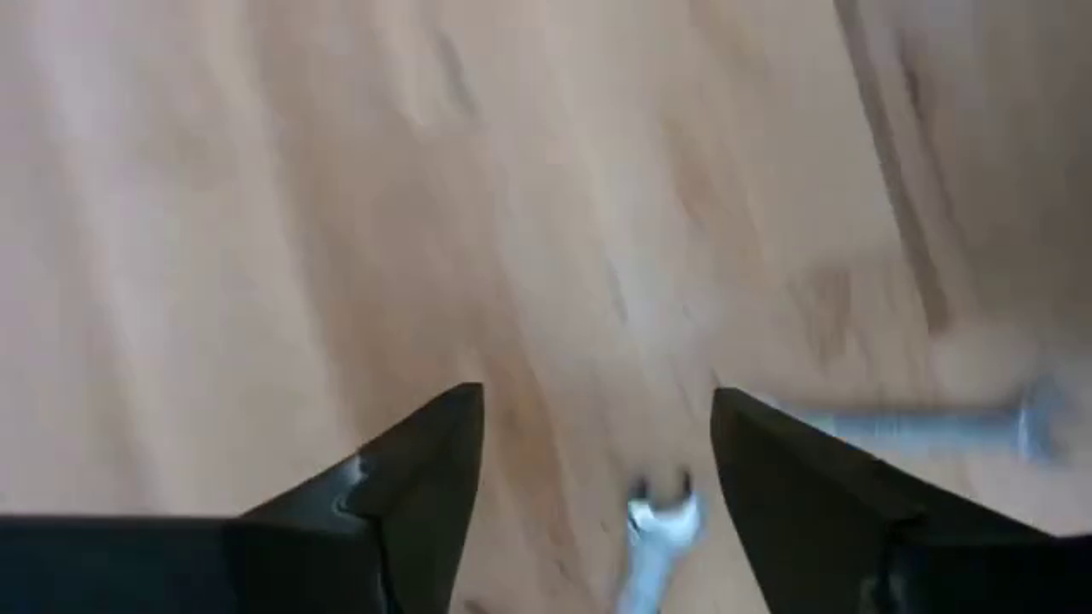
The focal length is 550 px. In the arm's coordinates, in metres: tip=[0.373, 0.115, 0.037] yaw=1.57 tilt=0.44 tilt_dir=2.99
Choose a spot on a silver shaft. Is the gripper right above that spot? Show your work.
Silver shaft: at (923, 425)
Where the gripper would land: (577, 387)
Offset right in the image ≈ 0.104 m
Offset up in the image ≈ -0.012 m
Image right, in the arm's axes = (cos(yaw), sin(yaw)) = (cos(1.57), sin(1.57)) = (0.001, 1.000)
Image up, in the arm's axes = (-sin(yaw), cos(yaw)) = (-1.000, 0.001)
Move = offset right × image right + offset up × image up = 0.104 × (0.001, 1.000) + (-0.012) × (-1.000, 0.001) = (0.012, 0.104) m
Target = tip + move = (0.373, 0.115) + (0.012, 0.104) = (0.385, 0.219) m
Distance to move = √(0.012² + 0.104²) = 0.105 m
Lined up (within 0.02 m)? 0.105 ≥ 0.02, so no
